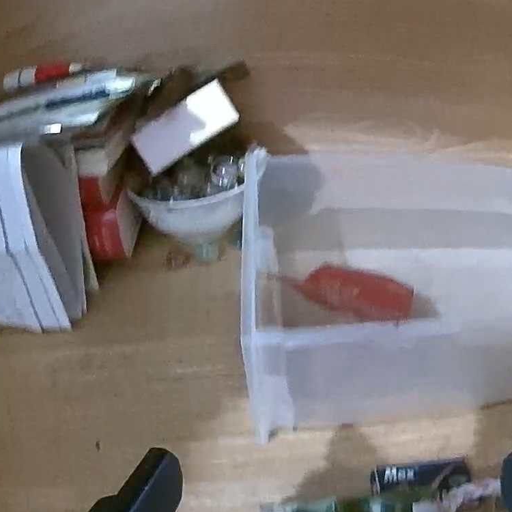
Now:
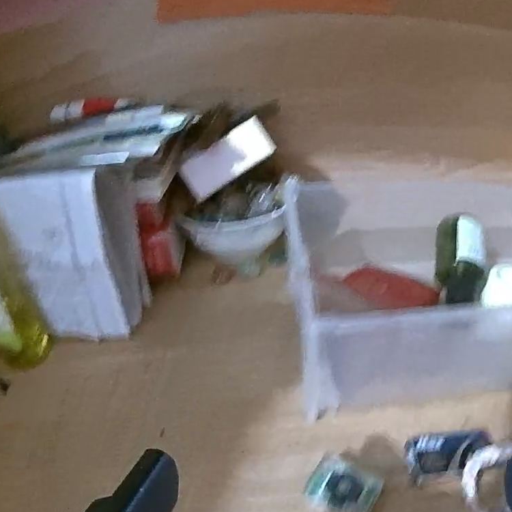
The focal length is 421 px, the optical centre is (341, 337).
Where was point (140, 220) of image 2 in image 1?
[84, 197]
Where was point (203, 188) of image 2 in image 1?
[157, 160]
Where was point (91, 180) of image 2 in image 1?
[19, 158]
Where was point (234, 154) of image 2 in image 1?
[192, 123]
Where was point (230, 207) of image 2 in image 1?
[187, 182]
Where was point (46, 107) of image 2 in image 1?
[0, 74]
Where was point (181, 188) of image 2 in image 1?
[135, 159]
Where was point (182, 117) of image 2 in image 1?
[133, 80]
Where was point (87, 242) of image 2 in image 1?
[18, 227]
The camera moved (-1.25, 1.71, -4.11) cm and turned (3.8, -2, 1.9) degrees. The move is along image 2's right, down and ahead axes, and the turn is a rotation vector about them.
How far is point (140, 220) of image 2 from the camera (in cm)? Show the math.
Match in image 1: (84, 197)
Lens distortion: too large to triangulate
Depth ≈ 28.6 cm
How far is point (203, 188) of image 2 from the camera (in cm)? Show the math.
Match in image 1: (157, 160)
Lens distortion: too large to triangulate
Depth ≈ 30.7 cm
